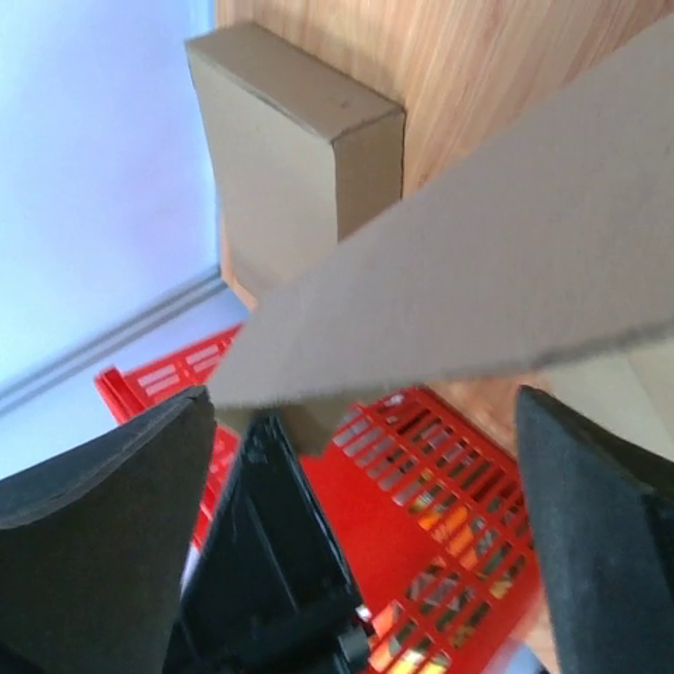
Q: find the forward offset of the brown cardboard box @ [302, 129] from the fingertips along the gripper's pointing direction
A: 0.277 m
Q: Find the left/right offset of the brown cardboard box @ [302, 129] relative to the tips of the gripper.
A: 0.036 m left
